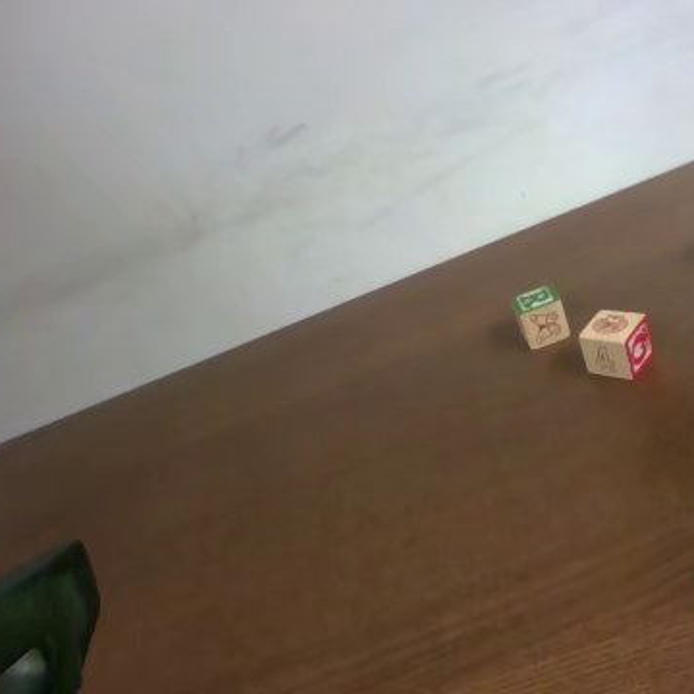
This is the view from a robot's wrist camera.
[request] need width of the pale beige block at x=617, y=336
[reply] Close to 4 cm.
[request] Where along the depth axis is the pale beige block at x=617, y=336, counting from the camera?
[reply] About 37 cm.
